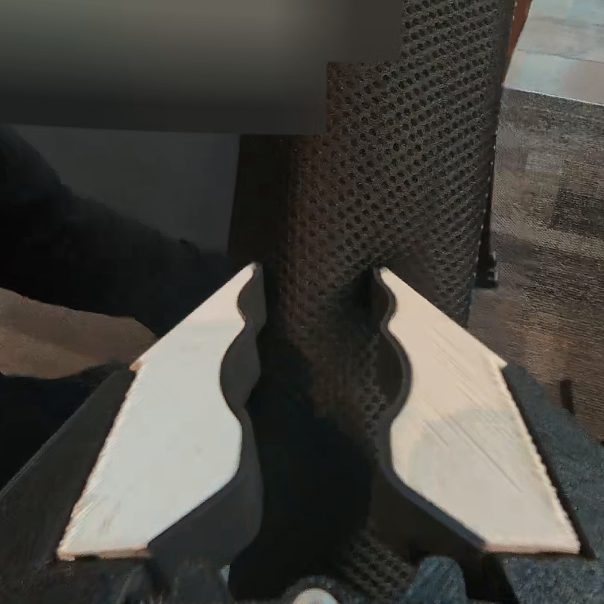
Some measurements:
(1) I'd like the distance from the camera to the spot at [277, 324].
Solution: The camera is 138 mm from the spot at [277, 324].
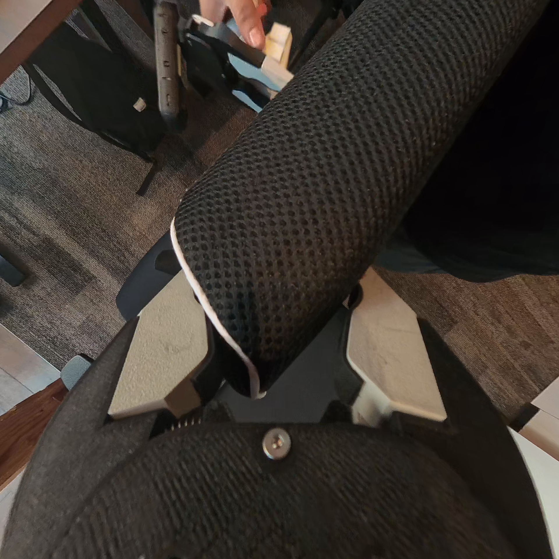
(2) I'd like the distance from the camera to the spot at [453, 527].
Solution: The camera is 39 mm from the spot at [453, 527].
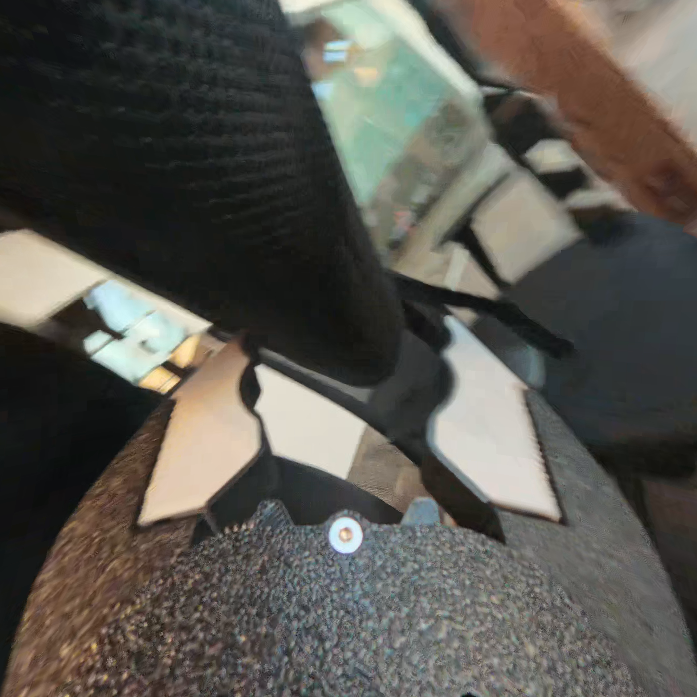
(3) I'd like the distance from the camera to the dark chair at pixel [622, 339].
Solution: The camera is 426 mm from the dark chair at pixel [622, 339].
